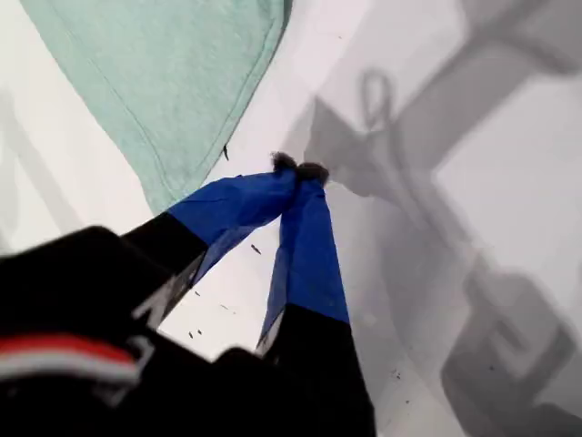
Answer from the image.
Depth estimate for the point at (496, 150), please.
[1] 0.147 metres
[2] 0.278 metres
[1] 0.147 metres

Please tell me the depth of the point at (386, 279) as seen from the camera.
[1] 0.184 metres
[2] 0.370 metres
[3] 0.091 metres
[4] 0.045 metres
[1] 0.184 metres

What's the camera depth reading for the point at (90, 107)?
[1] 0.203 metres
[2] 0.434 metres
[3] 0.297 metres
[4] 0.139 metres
[3] 0.297 metres

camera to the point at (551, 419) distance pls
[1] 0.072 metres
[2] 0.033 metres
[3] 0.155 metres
[3] 0.155 metres

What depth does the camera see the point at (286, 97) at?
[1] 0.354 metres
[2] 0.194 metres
[2] 0.194 metres

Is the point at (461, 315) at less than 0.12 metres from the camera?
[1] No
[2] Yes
[1] No

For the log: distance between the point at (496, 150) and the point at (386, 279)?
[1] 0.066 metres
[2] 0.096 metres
[1] 0.066 metres

